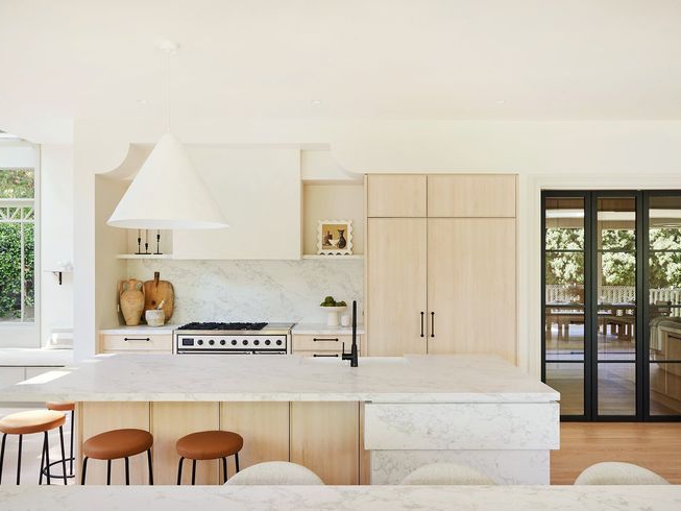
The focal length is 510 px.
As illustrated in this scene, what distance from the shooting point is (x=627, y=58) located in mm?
3112

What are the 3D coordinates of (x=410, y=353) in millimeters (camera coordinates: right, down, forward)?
(626, 873, 4509)

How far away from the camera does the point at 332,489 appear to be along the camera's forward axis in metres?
1.50

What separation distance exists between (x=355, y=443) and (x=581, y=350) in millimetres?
2991

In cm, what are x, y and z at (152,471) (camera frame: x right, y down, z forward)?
(-100, 115, 272)

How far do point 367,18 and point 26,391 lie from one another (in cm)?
249

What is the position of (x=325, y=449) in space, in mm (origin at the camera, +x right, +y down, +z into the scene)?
(-77, 1040, 2706)

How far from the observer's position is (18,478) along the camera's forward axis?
3.17m

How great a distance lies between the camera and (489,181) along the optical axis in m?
4.50

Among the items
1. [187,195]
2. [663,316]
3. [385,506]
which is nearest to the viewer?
[385,506]

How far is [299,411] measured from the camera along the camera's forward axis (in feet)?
8.90

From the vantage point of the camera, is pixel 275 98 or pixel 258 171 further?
pixel 258 171

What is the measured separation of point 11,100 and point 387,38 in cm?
304

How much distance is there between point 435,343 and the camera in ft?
14.7

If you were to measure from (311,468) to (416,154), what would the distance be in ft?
9.40

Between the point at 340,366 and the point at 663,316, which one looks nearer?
the point at 340,366

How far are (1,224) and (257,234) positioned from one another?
130 inches

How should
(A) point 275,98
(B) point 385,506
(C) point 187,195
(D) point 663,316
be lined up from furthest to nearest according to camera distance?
(D) point 663,316
(A) point 275,98
(C) point 187,195
(B) point 385,506

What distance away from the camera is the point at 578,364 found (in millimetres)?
4722

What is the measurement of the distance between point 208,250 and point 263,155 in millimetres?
1046

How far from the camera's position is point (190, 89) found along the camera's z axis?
3.76m

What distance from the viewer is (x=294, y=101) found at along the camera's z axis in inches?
159
